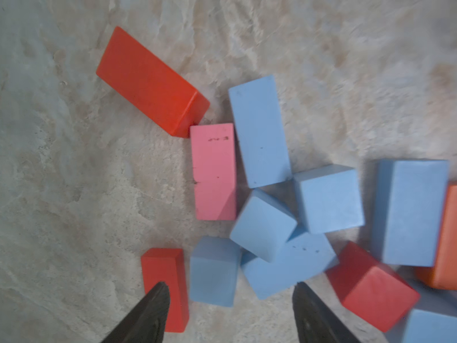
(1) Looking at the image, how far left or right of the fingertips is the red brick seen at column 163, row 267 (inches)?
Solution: Left by 2 inches
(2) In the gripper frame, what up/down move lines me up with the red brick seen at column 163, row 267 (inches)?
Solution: Down by 1 inch
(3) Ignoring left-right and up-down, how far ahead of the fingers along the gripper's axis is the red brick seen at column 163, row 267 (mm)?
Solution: 35 millimetres
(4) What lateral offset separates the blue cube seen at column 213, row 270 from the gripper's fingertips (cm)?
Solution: Left by 1 centimetre
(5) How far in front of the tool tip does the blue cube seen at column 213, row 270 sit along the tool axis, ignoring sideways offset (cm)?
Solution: 2 centimetres
